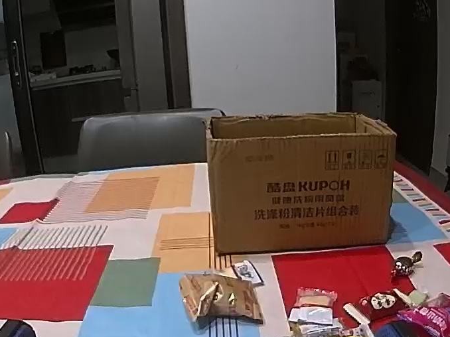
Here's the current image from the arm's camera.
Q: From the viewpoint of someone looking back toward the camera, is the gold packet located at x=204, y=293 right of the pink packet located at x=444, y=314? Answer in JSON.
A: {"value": "yes"}
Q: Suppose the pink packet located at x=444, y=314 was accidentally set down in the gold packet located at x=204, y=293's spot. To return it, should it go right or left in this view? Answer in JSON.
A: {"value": "right"}
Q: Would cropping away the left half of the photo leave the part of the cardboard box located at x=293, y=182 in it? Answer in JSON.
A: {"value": "yes"}
